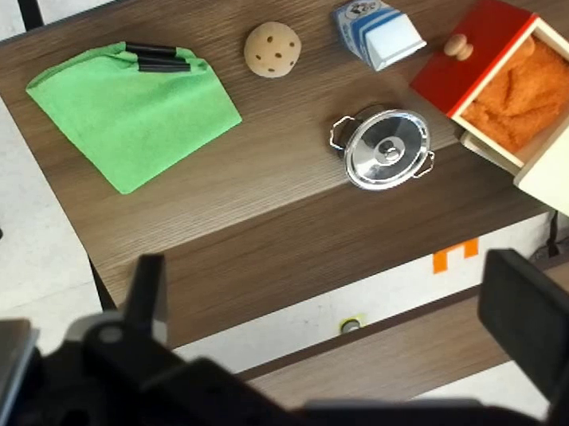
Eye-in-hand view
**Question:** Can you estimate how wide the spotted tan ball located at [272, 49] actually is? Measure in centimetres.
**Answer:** 5.0cm.

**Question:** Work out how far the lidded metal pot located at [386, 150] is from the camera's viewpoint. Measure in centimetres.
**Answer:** 62.5cm.

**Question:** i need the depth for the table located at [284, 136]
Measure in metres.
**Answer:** 0.629m.

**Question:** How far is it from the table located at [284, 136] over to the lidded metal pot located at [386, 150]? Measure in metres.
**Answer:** 0.111m.

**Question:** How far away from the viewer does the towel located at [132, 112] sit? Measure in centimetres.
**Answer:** 57.4cm.

